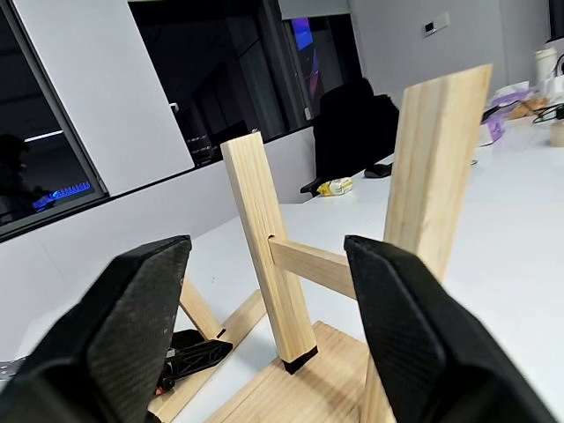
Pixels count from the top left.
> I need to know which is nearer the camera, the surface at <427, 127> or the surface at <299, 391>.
surface at <427, 127>
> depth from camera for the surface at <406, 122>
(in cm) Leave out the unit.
11.2
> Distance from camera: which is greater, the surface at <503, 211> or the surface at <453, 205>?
surface at <503, 211>
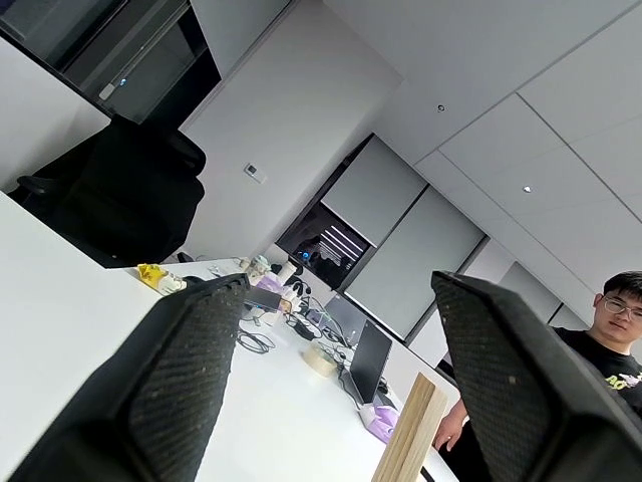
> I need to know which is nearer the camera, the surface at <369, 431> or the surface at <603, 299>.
surface at <369, 431>
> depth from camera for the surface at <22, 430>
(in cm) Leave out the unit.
23.8
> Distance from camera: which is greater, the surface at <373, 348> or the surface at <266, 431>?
surface at <373, 348>
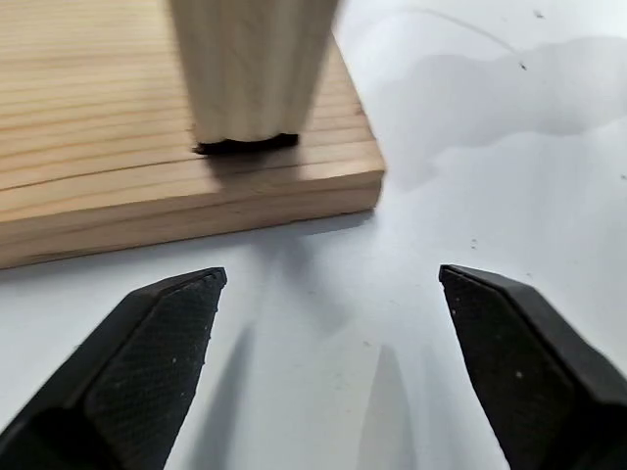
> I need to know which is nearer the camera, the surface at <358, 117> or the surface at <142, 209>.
surface at <142, 209>
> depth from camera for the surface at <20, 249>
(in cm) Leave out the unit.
11.2
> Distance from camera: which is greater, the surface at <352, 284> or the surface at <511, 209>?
surface at <511, 209>
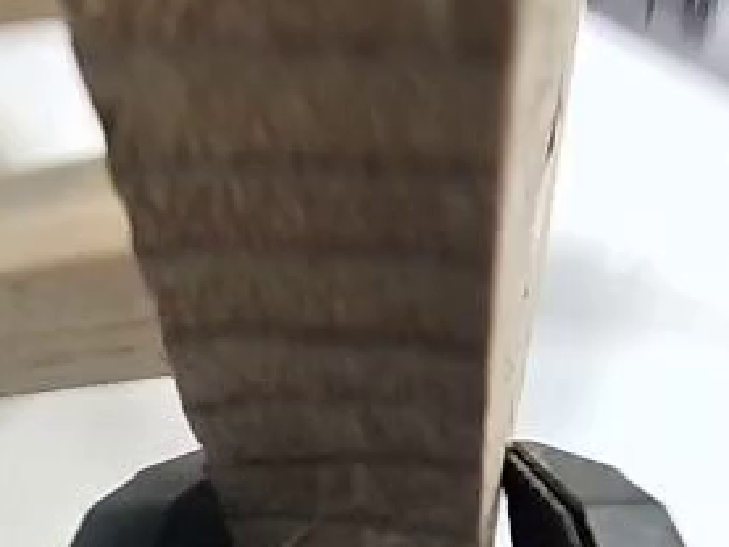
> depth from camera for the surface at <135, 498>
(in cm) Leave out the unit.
7.4
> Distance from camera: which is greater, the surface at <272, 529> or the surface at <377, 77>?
surface at <272, 529>
